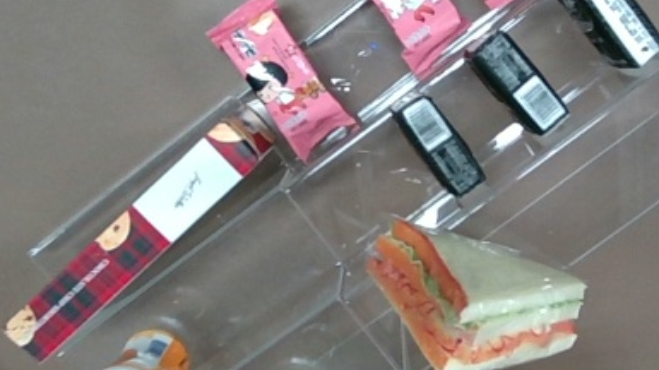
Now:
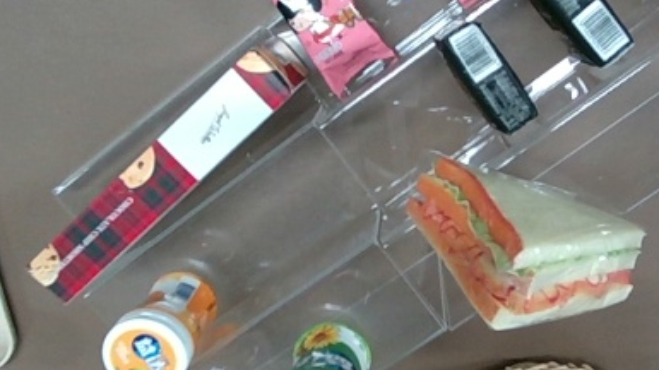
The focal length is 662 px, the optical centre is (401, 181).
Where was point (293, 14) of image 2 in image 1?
[261, 86]
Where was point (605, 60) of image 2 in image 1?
[544, 129]
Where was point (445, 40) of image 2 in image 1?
[400, 112]
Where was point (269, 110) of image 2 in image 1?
[239, 176]
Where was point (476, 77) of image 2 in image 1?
[428, 146]
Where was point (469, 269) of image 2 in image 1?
[423, 323]
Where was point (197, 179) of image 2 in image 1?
[170, 241]
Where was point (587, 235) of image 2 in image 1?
[529, 290]
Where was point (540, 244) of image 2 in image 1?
[483, 299]
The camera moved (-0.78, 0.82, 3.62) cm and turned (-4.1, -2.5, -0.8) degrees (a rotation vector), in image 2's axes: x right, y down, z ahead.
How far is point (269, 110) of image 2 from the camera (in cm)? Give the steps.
Match in image 1: (239, 176)
Lens distortion: small
Without the rotation = (239, 176) rotated by (4.1, 2.5, 0.8) degrees = (269, 127)
Disparity in y = 127 − 110 = 17 px
Pixels from centre = 127 − 181 = -54 px
Depth = (focal length × move down − pixels from centre × move ahead) / disparity = (662 × 0.82 − (-54) × 3.62) / 17 = (542.84 − (-195.48)) / 17 = 738.32 / 17 = 43.4 cm
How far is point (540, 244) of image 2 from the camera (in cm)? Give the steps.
Match in image 1: (483, 299)
Lens distortion: small
Without the rotation = (483, 299) rotated by (4.1, 2.5, 0.8) degrees = (510, 253)
Disparity in x = 510 − 540 = -30 px
Pixels from centre = 510 − 401 = 109 px
Depth = (focal length × move right − pixels from centre × move ahead) / disparity = (662 × (-0.78) − 109 × 3.62) / (-30) = (-516.36 − 394.58) / (-30) = -910.94 / (-30) = 30.4 cm
